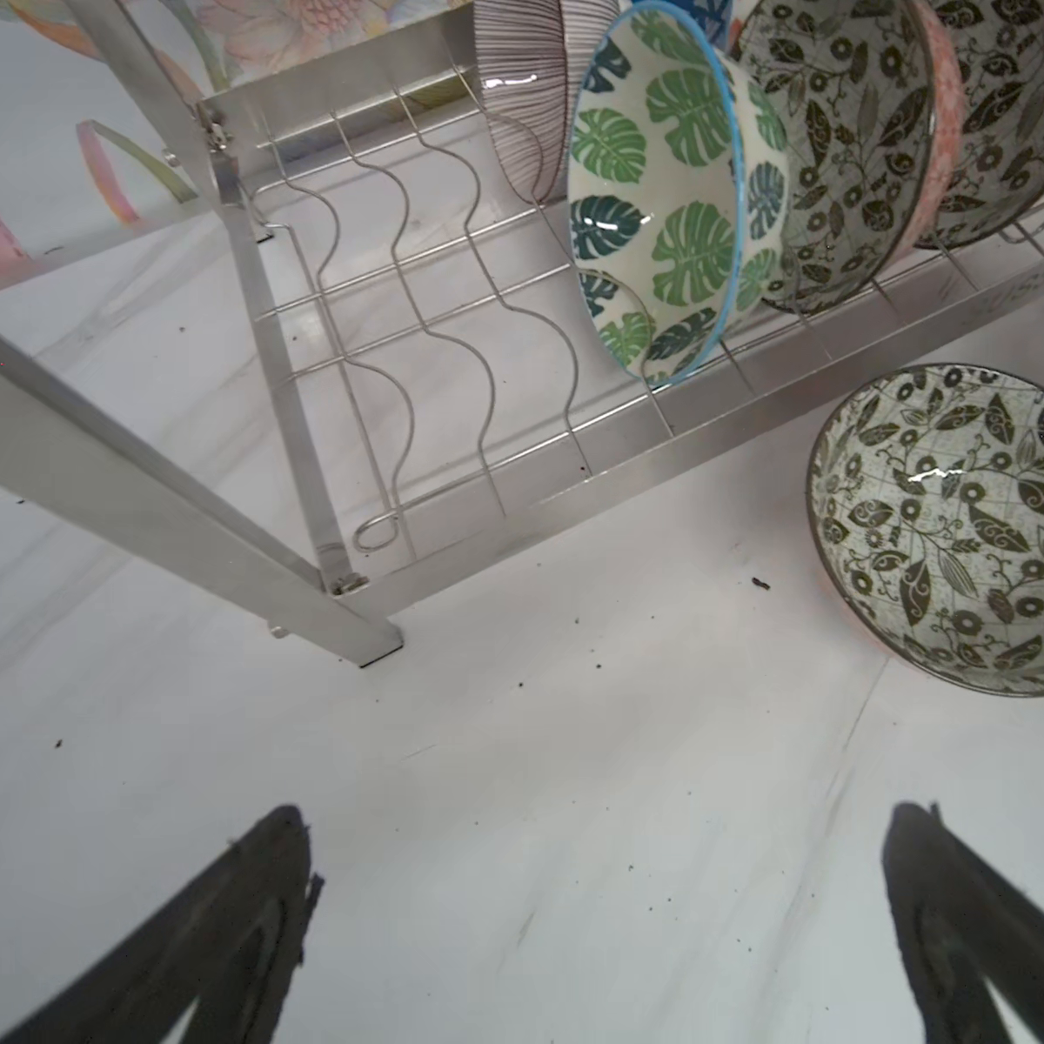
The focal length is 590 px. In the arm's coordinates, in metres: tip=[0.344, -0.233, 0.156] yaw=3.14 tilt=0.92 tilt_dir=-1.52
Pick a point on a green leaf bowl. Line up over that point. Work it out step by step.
Green leaf bowl: at (665, 197)
Spot straight below the gripper: (618, 825)
Offset right in the image ≈ 0.030 m
Offset up in the image ≈ 0.243 m
Image right, in the arm's axes = (cos(yaw), sin(yaw)) = (cos(3.14), sin(3.14)) = (-1.000, 0.002)
Image up, in the arm's axes = (-sin(yaw), cos(yaw)) = (-0.002, -1.000)
Move = offset right · image right + offset up · image up = 0.030 · (-1.000, 0.002) + 0.243 · (-0.002, -1.000) = (-0.030, -0.243) m
Target = tip + move = (0.344, -0.233) + (-0.030, -0.243) = (0.314, -0.476) m
Length of the move = √((-0.030)² + (-0.243)²) = 0.245 m
Lined up before moving (within 0.02 m)? 0.245 ≥ 0.02, so no
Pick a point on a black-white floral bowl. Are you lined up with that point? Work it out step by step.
Black-white floral bowl: at (987, 528)
Spot straight below the gripper: (618, 825)
Offset right in the image ≈ 0.158 m
Offset up in the image ≈ 0.102 m
Image right, in the arm's axes = (cos(yaw), sin(yaw)) = (cos(3.14), sin(3.14)) = (-1.000, 0.002)
Image up, in the arm's axes = (-sin(yaw), cos(yaw)) = (-0.002, -1.000)
Move = offset right · image right + offset up · image up = 0.158 · (-1.000, 0.002) + 0.102 · (-0.002, -1.000) = (-0.158, -0.102) m
Target = tip + move = (0.344, -0.233) + (-0.158, -0.102) = (0.186, -0.335) m
Length of the move = √((-0.158)² + (-0.102)²) = 0.188 m
Lined up (within 0.02 m)? 0.188 ≥ 0.02, so no
